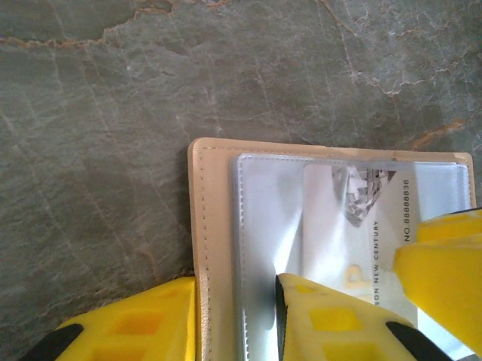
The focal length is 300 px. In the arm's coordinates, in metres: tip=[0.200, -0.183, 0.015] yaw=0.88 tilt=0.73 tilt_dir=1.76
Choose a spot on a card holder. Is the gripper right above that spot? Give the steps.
Card holder: at (212, 195)
Spot straight below the gripper: (241, 290)
Error right in the image ≈ -0.009 m
Error up in the image ≈ 0.030 m
Image right, in the arm's axes = (cos(yaw), sin(yaw)) = (cos(0.88), sin(0.88)) = (0.637, 0.771)
Image up, in the arm's axes = (-sin(yaw), cos(yaw)) = (-0.771, 0.637)
Move = error right × image right + error up × image up = -0.009 × (0.637, 0.771) + 0.030 × (-0.771, 0.637) = (-0.029, 0.012) m
Goal = tip + move = (0.200, -0.183) + (-0.029, 0.012) = (0.171, -0.171) m
Distance to move = √((-0.029)² + 0.012²) = 0.031 m
Lined up (within 0.02 m)? 0.031 ≥ 0.02, so no
